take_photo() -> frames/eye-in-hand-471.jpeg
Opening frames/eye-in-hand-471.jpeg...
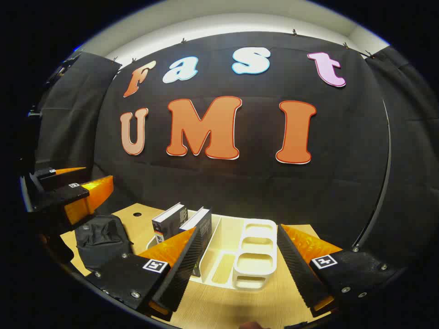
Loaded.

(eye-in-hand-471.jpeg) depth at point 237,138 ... 58.5 cm.
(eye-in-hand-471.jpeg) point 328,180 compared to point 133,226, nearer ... Point 328,180.
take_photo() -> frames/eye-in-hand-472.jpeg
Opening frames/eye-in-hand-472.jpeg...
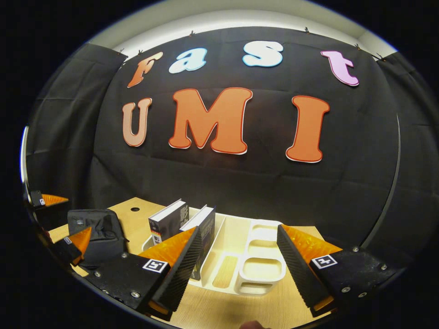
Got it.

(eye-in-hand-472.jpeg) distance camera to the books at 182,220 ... 36.4 cm.
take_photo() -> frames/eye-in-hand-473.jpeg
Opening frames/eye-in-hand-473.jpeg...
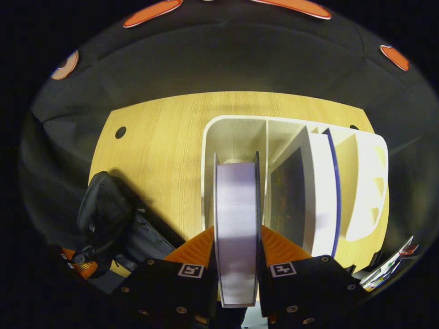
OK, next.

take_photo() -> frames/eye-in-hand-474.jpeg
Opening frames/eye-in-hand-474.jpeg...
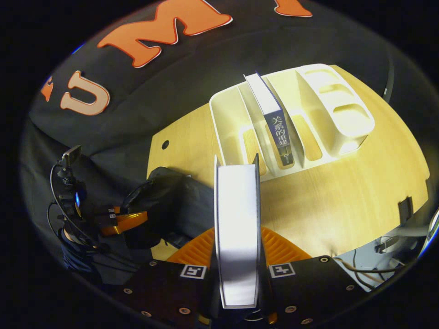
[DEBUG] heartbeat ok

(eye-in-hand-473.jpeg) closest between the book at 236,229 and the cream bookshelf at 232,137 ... The book.
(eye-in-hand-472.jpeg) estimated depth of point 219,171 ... 61.3 cm.
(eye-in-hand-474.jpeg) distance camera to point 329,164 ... 29.2 cm.
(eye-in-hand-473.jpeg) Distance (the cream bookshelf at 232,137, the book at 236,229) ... 17.5 cm.
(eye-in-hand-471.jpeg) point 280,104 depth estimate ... 50.5 cm.
